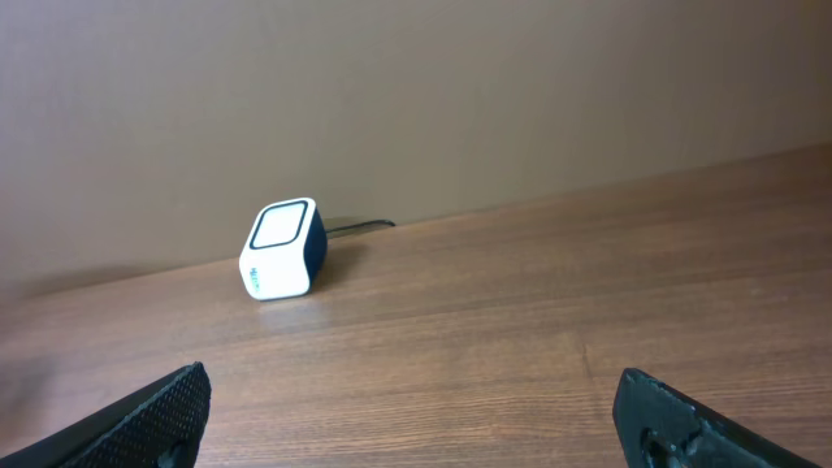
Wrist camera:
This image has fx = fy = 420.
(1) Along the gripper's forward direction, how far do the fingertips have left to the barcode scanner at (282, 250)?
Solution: approximately 15.1 in
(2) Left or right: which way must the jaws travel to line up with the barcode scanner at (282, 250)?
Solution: left
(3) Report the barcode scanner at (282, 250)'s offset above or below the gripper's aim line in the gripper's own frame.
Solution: down: 6.4 in
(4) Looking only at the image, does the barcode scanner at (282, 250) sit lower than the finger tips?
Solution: no
